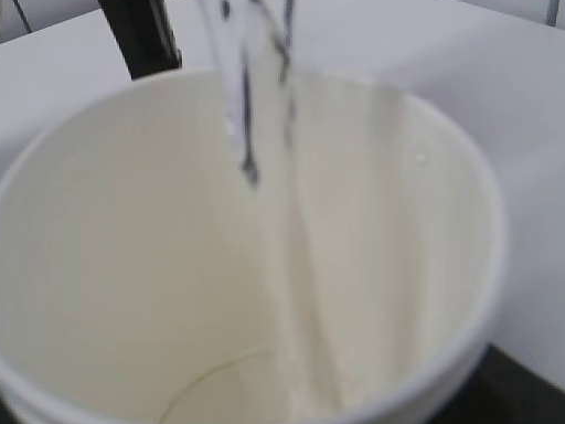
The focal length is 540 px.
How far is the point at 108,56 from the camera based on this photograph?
1.708 feet

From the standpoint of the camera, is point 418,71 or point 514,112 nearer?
point 514,112

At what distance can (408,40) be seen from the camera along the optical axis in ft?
1.397

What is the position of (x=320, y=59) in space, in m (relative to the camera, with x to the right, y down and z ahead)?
(0.030, -0.121, 0.430)

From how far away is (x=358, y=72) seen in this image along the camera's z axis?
1.315 feet

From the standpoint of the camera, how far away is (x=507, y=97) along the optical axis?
341 millimetres

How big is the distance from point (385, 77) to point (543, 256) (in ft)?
0.626

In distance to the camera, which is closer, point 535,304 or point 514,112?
point 535,304

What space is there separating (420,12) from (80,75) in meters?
0.309

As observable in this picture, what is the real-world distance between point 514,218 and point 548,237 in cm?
1.8

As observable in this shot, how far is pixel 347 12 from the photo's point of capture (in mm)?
493

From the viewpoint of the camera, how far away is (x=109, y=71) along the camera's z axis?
49.2 cm

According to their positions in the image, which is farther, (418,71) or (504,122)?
(418,71)

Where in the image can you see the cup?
(236, 278)

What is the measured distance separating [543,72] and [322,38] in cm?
17.8

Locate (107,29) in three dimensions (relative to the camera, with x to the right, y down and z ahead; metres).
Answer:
(-0.192, -0.201, 0.587)

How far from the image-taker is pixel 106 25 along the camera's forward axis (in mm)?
599

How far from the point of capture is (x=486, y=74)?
366 mm
